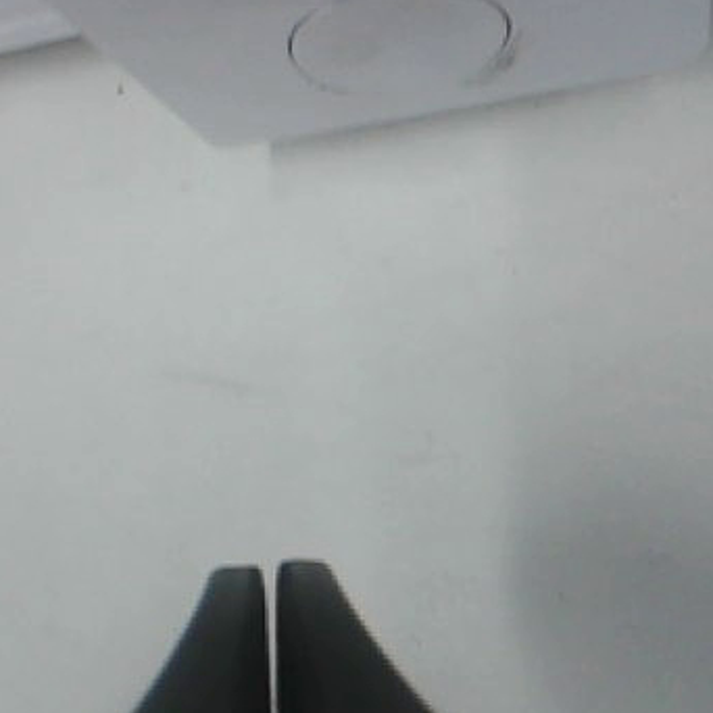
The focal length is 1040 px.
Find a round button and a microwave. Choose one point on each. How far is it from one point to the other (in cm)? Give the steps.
Round button: pixel (399, 38), depth: about 16.3 cm
Microwave: pixel (278, 23), depth: about 16.1 cm
Difference in the image plane: about 1.9 cm
Depth difference = 16.3 - 16.1 = 0.2 cm
Straight-line distance = sqrt(difference in the image plane^2 + depth difference^2) = sqrt(1.9^2 + 0.2^2) = 1.9 cm
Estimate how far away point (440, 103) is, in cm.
18.4
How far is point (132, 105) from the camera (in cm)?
23.9
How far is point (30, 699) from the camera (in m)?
0.220
